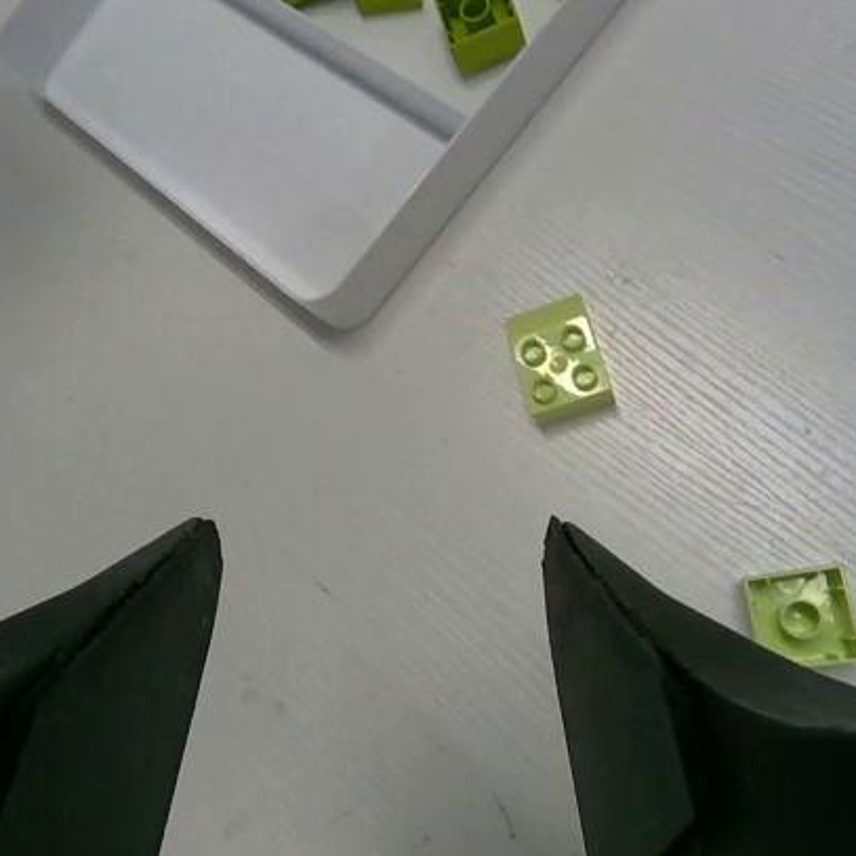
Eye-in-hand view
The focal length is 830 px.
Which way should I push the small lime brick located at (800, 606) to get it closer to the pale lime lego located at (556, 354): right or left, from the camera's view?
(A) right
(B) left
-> B
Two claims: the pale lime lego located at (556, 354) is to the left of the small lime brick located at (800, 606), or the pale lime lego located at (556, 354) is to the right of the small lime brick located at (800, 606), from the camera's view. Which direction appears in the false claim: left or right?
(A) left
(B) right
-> B
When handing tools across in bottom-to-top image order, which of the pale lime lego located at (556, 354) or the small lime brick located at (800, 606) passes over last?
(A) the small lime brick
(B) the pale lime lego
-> B
